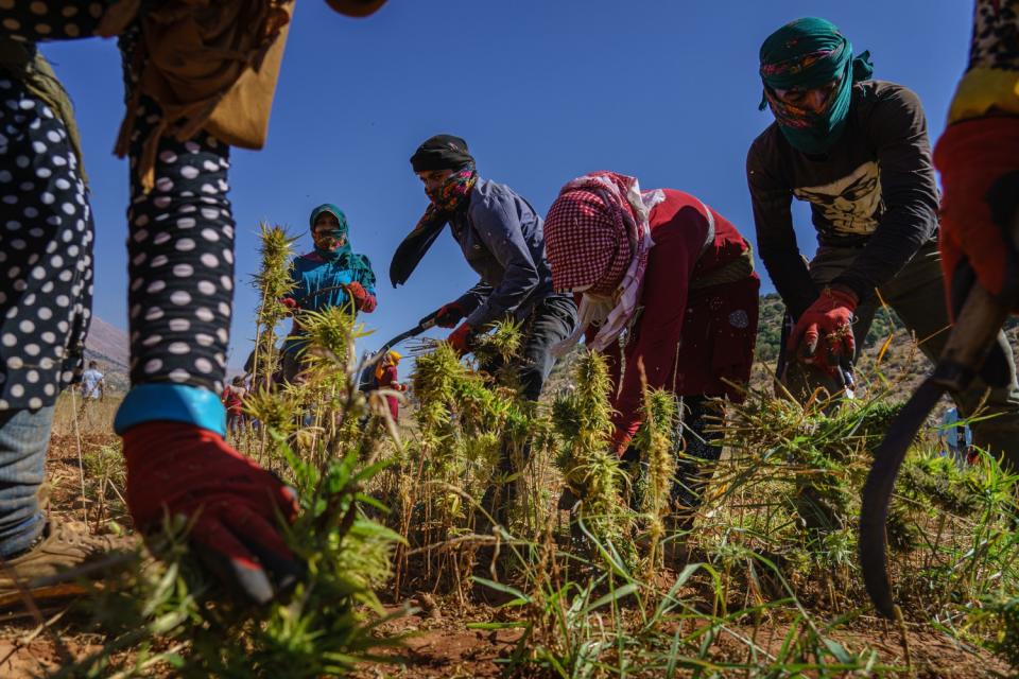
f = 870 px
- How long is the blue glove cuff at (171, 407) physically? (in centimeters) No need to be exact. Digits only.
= 11
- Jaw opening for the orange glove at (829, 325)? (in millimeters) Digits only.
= 116
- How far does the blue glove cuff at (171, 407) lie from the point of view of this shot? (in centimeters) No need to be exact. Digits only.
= 86
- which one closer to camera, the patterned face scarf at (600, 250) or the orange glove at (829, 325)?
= orange glove
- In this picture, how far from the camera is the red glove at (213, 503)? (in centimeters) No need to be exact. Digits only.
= 81
